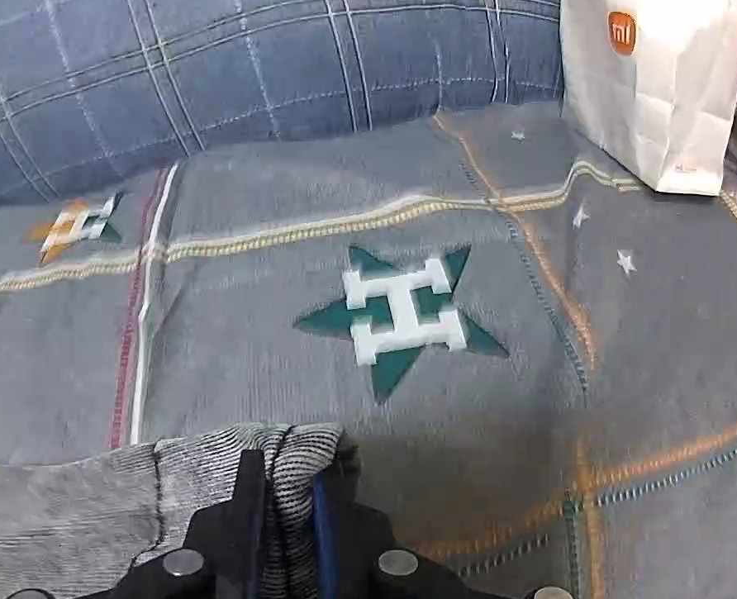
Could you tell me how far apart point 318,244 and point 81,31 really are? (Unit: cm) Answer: About 28.4 centimeters
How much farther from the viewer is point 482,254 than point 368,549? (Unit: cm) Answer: About 20.3 centimeters
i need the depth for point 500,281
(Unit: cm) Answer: About 27.1 centimeters
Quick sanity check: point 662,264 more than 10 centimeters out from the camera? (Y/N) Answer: Y
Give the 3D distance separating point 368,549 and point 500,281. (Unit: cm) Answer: About 20.9 centimeters
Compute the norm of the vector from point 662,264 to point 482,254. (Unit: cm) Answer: About 11.7 centimeters
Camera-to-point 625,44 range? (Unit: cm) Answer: About 30.8 centimeters
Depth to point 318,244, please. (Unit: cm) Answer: About 30.0 centimeters
